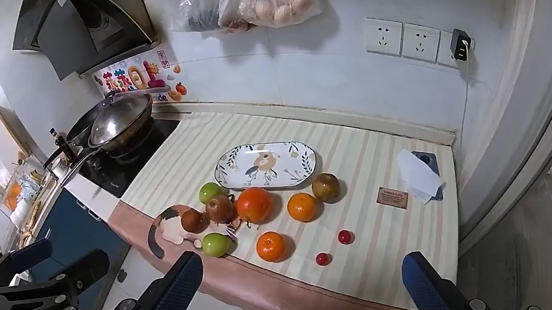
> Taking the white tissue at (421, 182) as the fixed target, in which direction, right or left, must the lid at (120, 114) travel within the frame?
right
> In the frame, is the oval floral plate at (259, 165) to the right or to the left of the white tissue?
left
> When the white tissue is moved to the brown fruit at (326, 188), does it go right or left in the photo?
left
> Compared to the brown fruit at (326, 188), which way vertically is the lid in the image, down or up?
up
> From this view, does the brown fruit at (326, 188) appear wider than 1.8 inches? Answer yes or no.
Yes
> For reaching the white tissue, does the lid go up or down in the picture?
down
